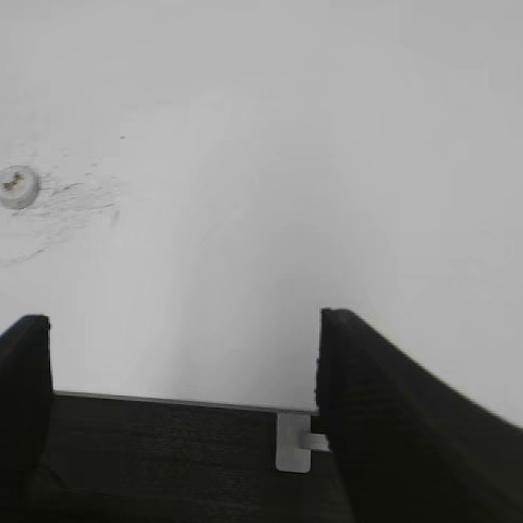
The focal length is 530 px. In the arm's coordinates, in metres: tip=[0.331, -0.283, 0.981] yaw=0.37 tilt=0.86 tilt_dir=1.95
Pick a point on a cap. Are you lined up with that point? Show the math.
Cap: pixel (15, 186)
Going straight down, the gripper lands at: (184, 474)
Gap right in the image ≈ -0.115 m
Gap up in the image ≈ 0.163 m
Image right, in the arm's axes = (cos(yaw), sin(yaw)) = (cos(0.37), sin(0.37)) = (0.932, 0.362)
Image up, in the arm's axes = (-sin(yaw), cos(yaw)) = (-0.362, 0.932)
Move = gap right × image right + gap up × image up = -0.115 × (0.932, 0.362) + 0.163 × (-0.362, 0.932) = (-0.166, 0.110) m
New position = tip + move = (0.331, -0.283) + (-0.166, 0.110) = (0.165, -0.173) m
Distance to move = √((-0.166)² + 0.110²) = 0.199 m
Lined up (within 0.02 m)? 0.199 ≥ 0.02, so no
